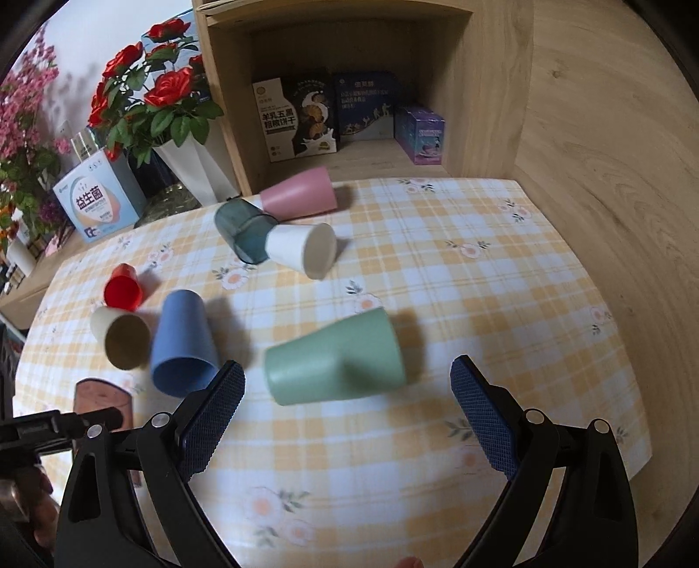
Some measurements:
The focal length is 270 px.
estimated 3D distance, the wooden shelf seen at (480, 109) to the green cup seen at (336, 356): 47.5 cm
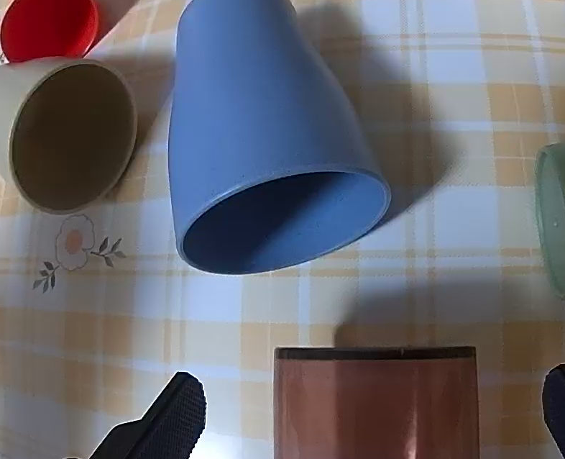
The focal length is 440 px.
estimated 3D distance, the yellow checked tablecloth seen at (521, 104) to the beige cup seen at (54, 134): 22.7 cm
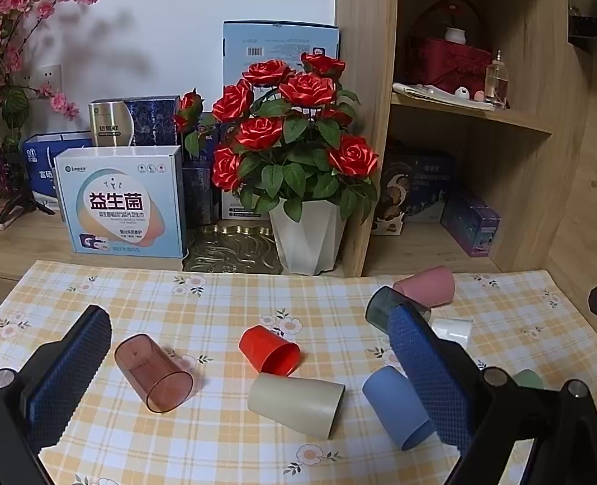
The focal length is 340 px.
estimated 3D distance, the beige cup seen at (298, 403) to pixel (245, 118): 40.0 cm
